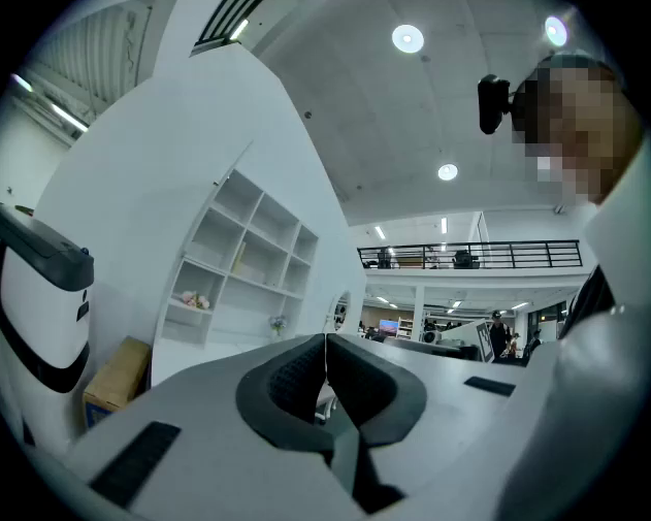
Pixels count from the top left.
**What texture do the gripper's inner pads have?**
The inner pads have a fine, dotted or grid-like texture.

**The point at x=248, y=259 and the spot at pixel x=422, y=174: which one is nearer to the camera?**
point at x=248, y=259

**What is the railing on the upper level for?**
It is there to keep people from falling off the upper level.

**Distance from the spot at pixel x=255, y=277 to the spot at pixel x=184, y=239 (metres)? Digits only.**
0.63

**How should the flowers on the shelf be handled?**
Hold them gently and keep them upright so that nothing gets crushed or tipped over.

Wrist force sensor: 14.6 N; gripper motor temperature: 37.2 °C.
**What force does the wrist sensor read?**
The wrist force sensor reads 14.6 N.

**How far off is the spot at pixel x=422, y=174 from the point at x=248, y=259 (metres)? Digits only.**
5.55

